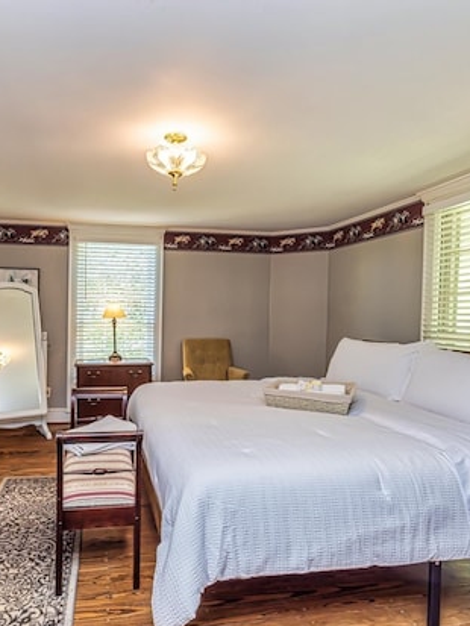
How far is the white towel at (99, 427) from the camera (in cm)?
226.0
